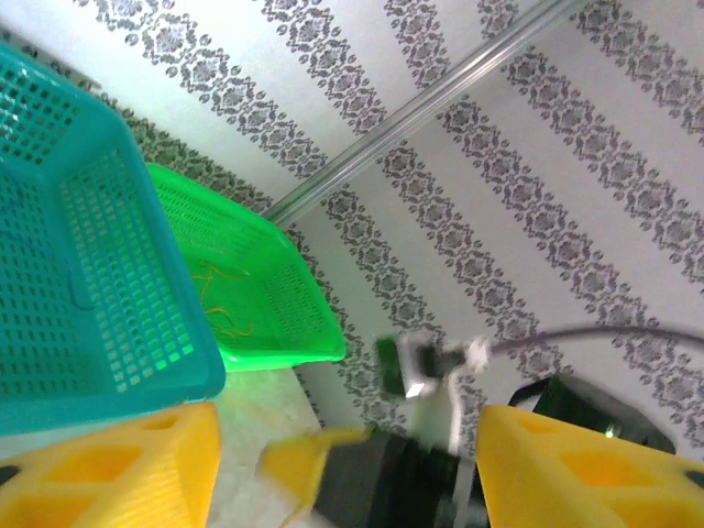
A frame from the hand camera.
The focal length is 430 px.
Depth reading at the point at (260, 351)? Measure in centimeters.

46.7 cm

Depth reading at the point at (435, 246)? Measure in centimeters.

75.4 cm

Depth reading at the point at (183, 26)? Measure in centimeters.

47.7 cm

